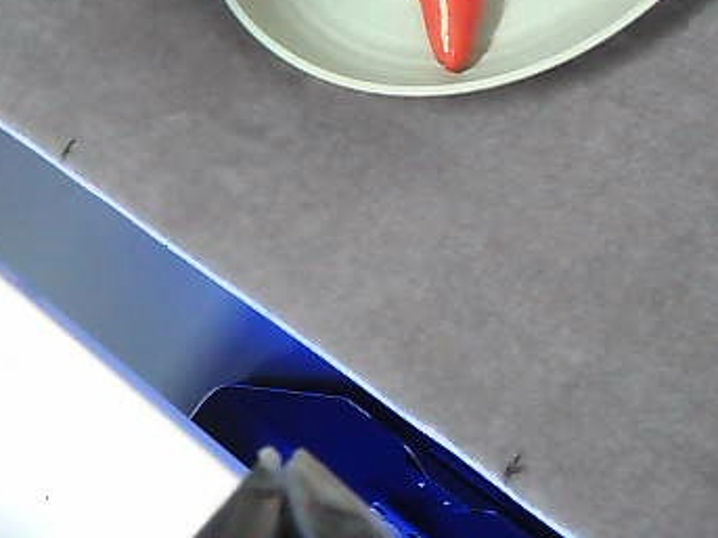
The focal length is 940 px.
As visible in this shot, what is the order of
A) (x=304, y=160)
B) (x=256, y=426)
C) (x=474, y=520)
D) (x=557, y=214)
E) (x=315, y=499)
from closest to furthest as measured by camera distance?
(x=315, y=499)
(x=557, y=214)
(x=304, y=160)
(x=474, y=520)
(x=256, y=426)

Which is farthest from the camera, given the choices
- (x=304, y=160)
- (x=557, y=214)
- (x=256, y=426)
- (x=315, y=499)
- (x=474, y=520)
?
(x=256, y=426)

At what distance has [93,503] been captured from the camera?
1.149ft

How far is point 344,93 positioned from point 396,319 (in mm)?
89

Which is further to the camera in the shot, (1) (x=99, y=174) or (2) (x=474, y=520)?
(2) (x=474, y=520)

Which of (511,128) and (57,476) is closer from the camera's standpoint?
(511,128)

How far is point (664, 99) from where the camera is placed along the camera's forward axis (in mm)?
322

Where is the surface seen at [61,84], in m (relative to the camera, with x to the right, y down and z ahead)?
(-0.124, -0.077, 0.388)

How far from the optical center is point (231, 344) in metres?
1.10

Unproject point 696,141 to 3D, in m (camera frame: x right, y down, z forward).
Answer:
(0.108, -0.041, 0.317)

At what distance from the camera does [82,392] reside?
14.21 inches

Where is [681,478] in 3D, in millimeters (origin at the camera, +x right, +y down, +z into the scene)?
(98, 64, 296)

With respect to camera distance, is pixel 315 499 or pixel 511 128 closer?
pixel 315 499

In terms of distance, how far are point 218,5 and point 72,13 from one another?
0.07 m

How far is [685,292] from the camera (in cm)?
30.7

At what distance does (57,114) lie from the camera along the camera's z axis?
0.39 meters

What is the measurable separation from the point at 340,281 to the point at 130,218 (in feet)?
0.30

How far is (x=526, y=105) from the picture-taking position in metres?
0.34

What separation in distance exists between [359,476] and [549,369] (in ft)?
2.12

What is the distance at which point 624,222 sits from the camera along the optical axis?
12.48 inches

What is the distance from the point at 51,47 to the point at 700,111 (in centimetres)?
25.5

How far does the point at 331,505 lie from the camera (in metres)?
0.11

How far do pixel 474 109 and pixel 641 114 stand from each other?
55mm
